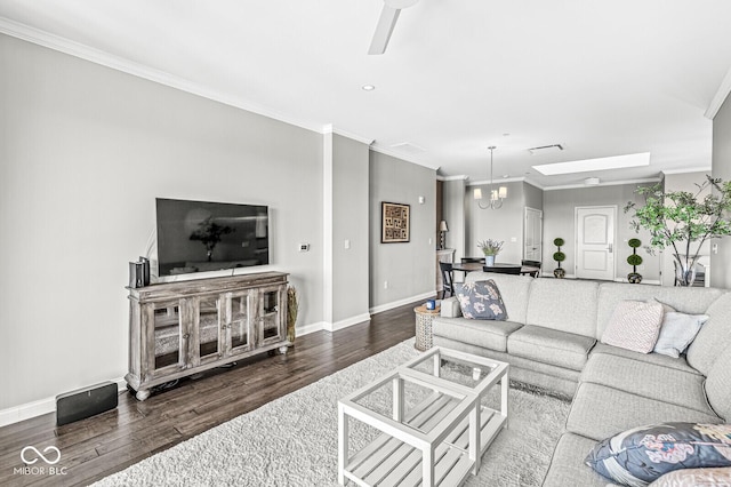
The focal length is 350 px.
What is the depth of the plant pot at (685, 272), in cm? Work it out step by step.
Edges: (685, 255), (685, 286)
Physical span ~ 26.0 cm
Apparent span = 286 - 255 = 31 px
Depth = focal length * physical span / apparent span = 350 * 26.0 / 31 = 293.5 cm
